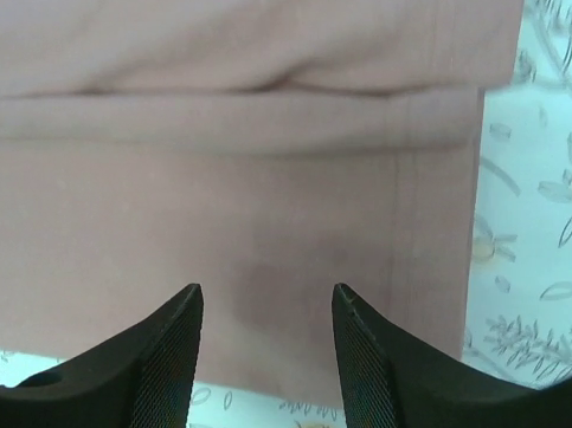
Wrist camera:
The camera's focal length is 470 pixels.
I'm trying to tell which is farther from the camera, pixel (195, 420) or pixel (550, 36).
Pixel (195, 420).
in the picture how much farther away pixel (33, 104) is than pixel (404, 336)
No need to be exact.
110 mm.
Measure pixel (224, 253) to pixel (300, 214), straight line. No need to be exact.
37 mm.
